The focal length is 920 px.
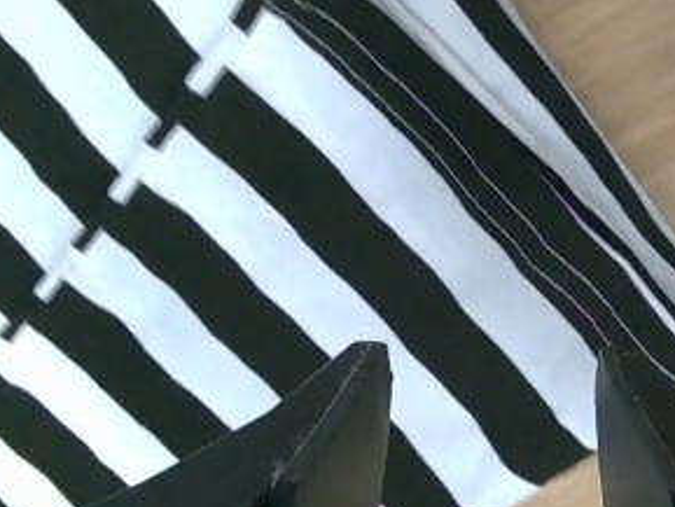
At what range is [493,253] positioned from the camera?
0.704ft

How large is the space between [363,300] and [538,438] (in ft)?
0.182

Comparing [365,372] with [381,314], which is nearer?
[365,372]

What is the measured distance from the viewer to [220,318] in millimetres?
247

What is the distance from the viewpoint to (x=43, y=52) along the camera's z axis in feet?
0.810

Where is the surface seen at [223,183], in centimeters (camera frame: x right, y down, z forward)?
(-2.8, -1.7, 23.6)

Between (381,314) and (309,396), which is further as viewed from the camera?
(381,314)

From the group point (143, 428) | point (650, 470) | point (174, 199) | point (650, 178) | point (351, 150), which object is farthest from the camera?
point (143, 428)

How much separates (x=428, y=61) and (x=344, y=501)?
0.120 m

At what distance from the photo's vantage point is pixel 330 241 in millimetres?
229

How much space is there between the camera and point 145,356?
259 mm

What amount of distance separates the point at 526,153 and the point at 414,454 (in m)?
0.084

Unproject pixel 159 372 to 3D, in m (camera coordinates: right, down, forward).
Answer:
(-0.047, 0.032, 0.259)

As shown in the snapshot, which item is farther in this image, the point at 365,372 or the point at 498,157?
the point at 498,157

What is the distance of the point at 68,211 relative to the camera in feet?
0.842

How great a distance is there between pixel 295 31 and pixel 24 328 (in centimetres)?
11.8

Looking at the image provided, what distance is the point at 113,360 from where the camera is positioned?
0.864ft

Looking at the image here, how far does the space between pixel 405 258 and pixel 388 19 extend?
56 mm

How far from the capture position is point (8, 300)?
0.272 meters

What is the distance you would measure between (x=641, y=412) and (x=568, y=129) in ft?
0.349

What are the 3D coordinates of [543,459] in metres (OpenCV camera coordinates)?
(0.051, 0.051, 0.223)

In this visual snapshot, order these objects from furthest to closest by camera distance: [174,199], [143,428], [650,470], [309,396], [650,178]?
[143,428] > [174,199] > [650,178] > [309,396] > [650,470]

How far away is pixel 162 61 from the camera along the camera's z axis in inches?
9.25
